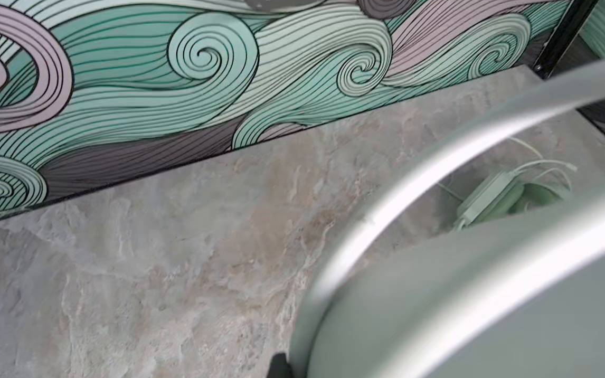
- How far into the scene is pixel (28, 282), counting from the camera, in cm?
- about 54.5 cm
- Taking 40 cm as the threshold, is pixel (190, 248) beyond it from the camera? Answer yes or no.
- yes
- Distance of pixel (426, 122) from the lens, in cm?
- about 72.8 cm
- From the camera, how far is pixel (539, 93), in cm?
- about 7.2 cm
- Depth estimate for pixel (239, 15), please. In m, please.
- about 0.518 m
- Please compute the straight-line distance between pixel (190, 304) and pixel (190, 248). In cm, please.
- about 8.5 cm
